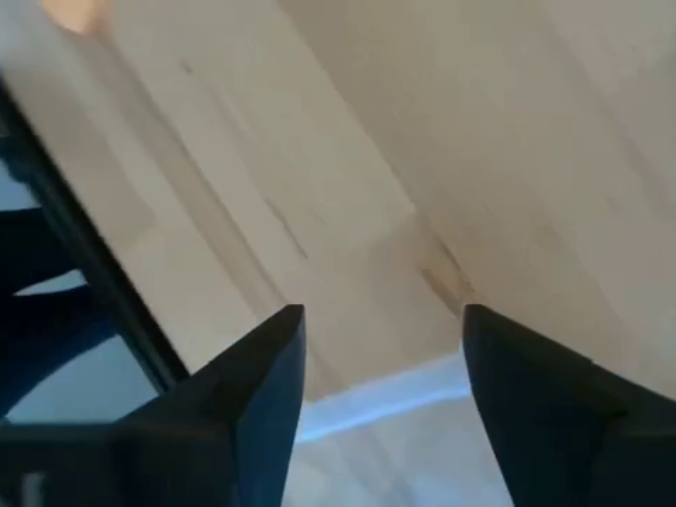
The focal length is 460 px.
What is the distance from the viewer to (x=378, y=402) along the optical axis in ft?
0.85

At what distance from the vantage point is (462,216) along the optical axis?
222mm

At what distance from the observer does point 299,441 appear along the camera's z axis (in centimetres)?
28.5

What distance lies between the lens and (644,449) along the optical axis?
0.175 feet

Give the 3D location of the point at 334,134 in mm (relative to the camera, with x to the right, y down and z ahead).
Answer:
(-2, -62, 236)

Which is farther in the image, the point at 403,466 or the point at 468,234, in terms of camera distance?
the point at 403,466

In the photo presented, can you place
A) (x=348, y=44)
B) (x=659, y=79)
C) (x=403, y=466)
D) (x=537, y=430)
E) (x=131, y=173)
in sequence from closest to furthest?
(x=537, y=430)
(x=659, y=79)
(x=348, y=44)
(x=403, y=466)
(x=131, y=173)

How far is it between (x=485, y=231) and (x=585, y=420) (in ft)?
0.54

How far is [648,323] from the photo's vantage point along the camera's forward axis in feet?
0.67

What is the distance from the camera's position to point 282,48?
23.7 centimetres

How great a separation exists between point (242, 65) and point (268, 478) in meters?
0.23

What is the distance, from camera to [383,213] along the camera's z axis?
23.6 cm

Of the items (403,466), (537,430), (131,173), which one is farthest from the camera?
(131,173)

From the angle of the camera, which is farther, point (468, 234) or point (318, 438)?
point (318, 438)

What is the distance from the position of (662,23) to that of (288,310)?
0.19 metres

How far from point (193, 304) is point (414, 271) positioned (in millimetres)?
146

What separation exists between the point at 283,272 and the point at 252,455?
0.20 meters

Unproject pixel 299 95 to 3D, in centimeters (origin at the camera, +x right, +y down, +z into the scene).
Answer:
(-2.0, -8.3, 23.8)

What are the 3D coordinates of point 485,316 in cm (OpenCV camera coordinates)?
(3.2, 1.4, 9.9)

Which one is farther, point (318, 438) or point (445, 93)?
point (318, 438)

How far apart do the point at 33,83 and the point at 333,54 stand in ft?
0.71

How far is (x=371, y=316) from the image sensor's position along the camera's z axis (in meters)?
0.25

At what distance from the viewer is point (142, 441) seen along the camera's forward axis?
3.6 cm
